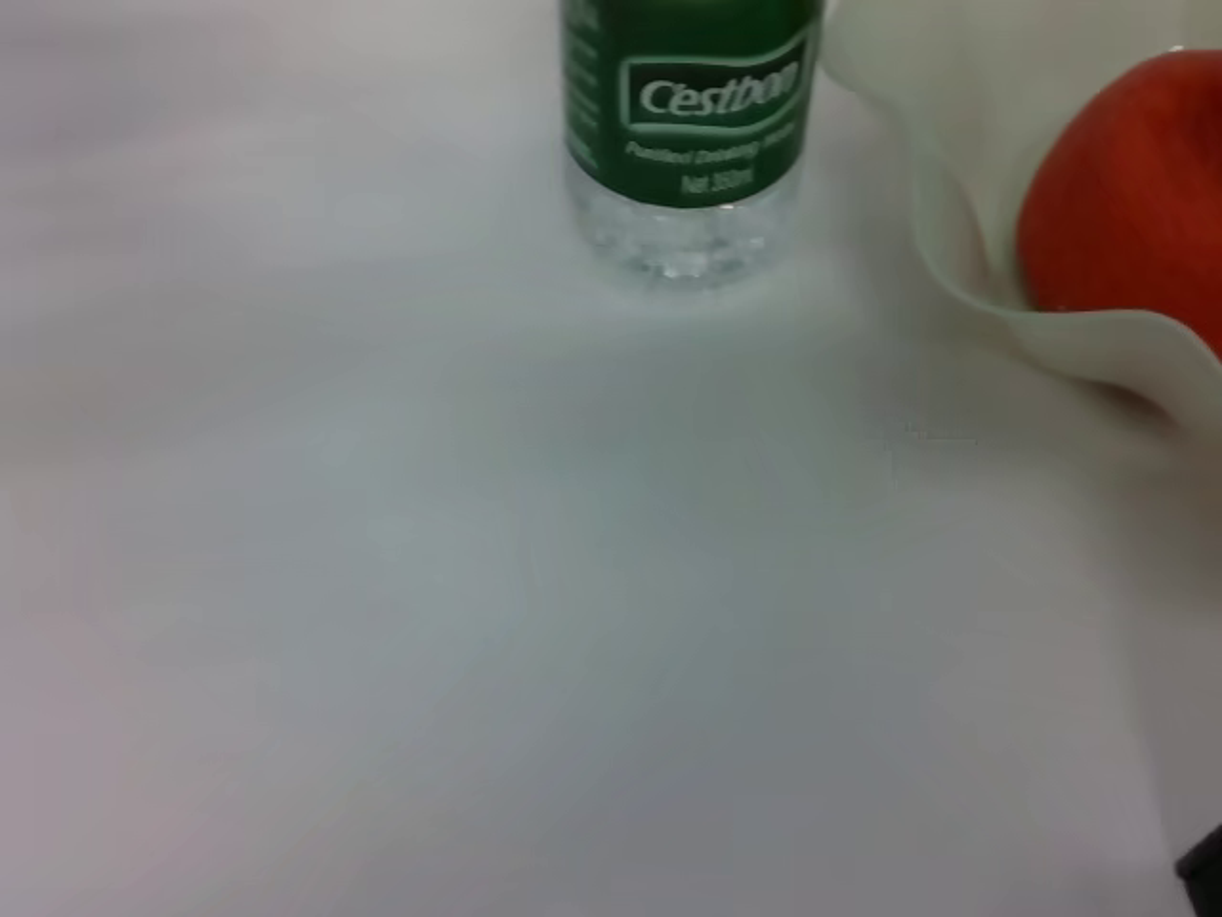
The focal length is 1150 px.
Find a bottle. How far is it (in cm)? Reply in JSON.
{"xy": [684, 90], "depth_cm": 24.6}
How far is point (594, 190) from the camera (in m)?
0.280
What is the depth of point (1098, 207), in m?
0.257
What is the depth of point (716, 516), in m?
0.255
